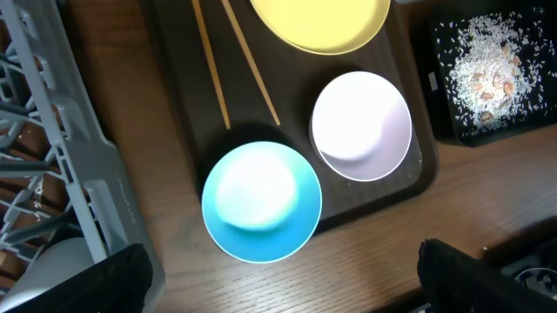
Operator: For alignment with the thin wooden chopstick seen at (248, 56), how much vertical motion in the tool frame does the gripper need? Use cm. Answer in a sentence.
Robot: Measured in the wrist cam image, the thin wooden chopstick seen at (248, 56)'s vertical distance from the end effector's aim line is 3.3cm up.
Operator: How far does the hand have to reach forward to get level with the light blue bowl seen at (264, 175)? Use cm. Answer in a sentence.
Robot: Measured along the approach axis, the fingertips are short of the light blue bowl by 21.0cm.
Operator: How far forward until the jaws are level with the round yellow plate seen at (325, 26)? Use cm. Answer in a sentence.
Robot: The approach-axis offset between the TCP and the round yellow plate is 31.3cm.
